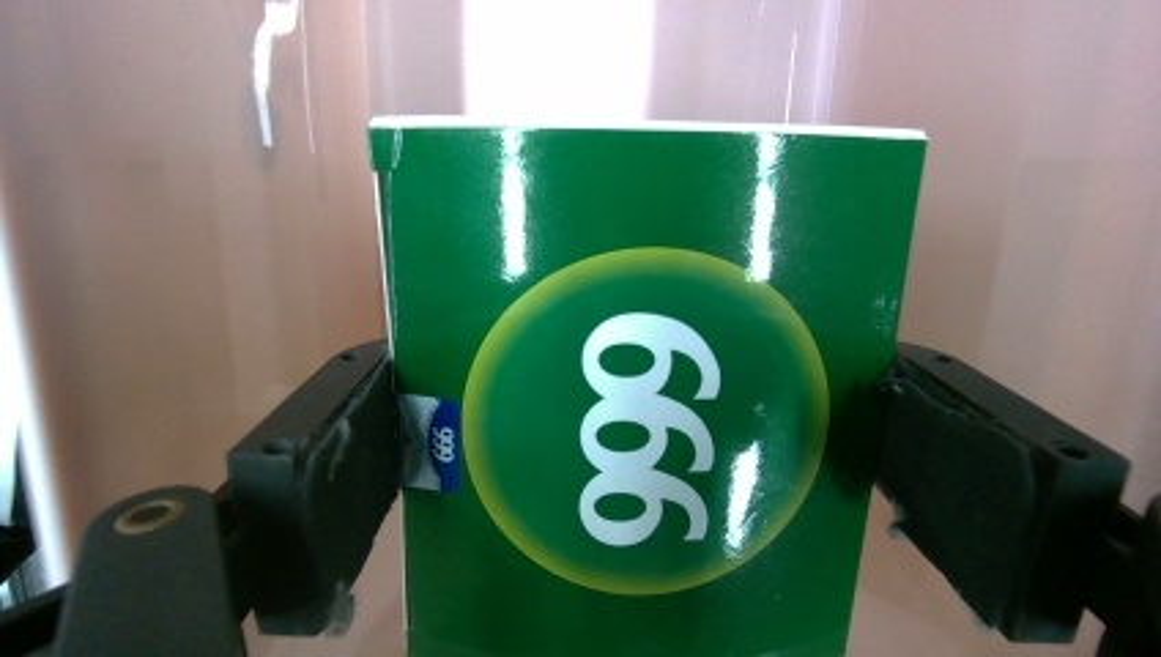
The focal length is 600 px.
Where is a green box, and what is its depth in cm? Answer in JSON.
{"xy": [647, 272], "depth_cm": 7.7}
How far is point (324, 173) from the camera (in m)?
0.192
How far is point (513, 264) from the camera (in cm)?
7.8
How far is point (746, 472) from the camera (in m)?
0.084
